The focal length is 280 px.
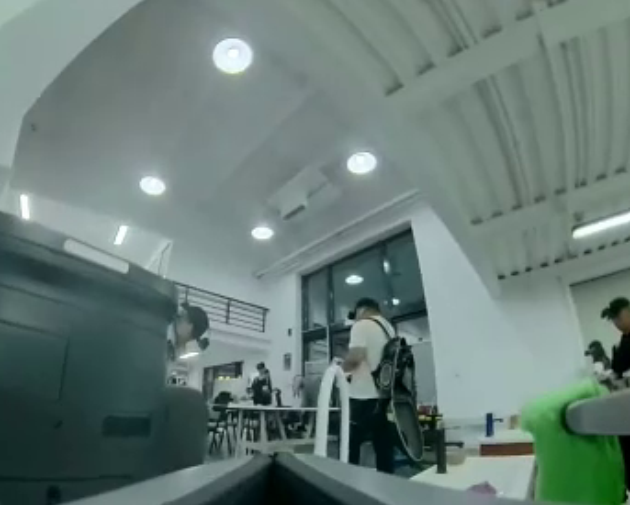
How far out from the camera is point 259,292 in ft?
24.067

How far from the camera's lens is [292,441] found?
6.716 feet

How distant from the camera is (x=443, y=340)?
168.60 inches

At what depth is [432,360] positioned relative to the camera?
14.566 ft

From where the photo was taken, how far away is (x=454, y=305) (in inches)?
173.53

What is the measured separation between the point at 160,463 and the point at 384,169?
5.436 metres

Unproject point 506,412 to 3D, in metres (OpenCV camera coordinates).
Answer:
(2.886, 2.118, 3.246)

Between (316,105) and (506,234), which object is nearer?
(506,234)

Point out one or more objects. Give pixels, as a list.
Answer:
- green cloth (579, 452)

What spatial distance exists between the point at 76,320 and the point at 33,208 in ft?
19.886

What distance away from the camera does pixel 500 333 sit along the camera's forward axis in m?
3.812

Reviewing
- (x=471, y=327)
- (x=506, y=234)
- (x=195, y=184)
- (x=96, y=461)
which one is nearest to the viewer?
(x=96, y=461)

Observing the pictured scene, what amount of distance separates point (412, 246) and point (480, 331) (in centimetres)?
214.4

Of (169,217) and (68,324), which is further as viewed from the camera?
(169,217)

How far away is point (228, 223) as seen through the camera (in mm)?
6116

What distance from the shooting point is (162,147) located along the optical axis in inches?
174.69

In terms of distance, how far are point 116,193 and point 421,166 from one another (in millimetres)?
5395

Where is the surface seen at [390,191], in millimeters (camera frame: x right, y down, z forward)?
(1505, -1233, 5676)
